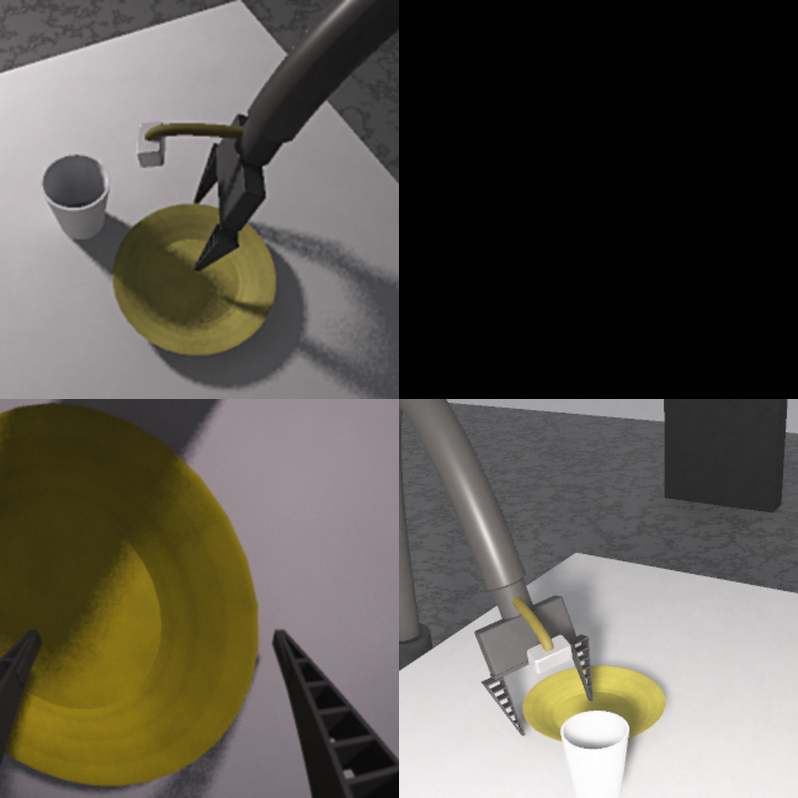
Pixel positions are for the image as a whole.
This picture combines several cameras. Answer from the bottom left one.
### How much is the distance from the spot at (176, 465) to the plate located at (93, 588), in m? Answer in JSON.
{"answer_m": 0.073}

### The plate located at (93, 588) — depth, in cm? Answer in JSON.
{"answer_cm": 15.5}

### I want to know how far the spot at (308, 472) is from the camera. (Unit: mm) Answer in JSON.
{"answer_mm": 134}

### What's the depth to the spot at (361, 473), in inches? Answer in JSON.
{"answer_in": 5.2}

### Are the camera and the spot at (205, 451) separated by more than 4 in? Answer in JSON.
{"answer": true}

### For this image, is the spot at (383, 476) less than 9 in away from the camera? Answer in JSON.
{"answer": true}

